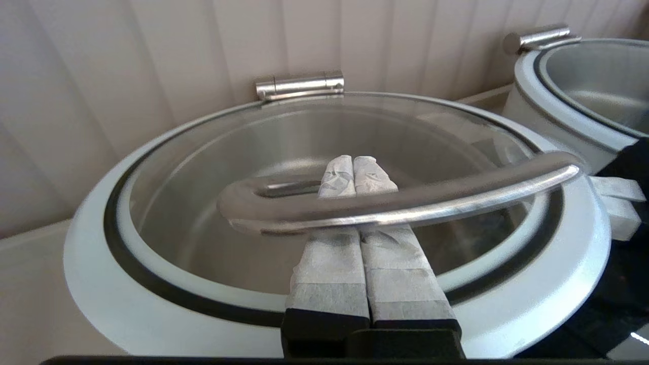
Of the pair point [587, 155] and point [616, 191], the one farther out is point [587, 155].
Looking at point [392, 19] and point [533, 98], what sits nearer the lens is point [533, 98].
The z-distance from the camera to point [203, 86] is sixteen inches.
